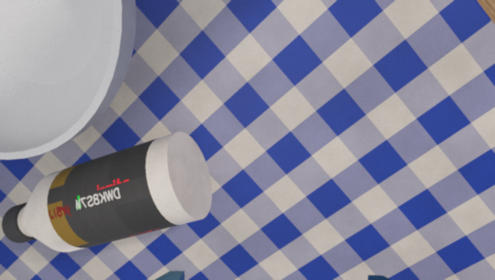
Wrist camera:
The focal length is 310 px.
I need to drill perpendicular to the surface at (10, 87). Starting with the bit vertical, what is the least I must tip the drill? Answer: about 26°
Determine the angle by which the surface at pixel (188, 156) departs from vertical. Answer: about 0°
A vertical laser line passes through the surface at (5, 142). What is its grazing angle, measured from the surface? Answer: about 15°
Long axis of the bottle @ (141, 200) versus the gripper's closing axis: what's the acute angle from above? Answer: about 20°
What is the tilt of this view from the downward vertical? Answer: about 18°
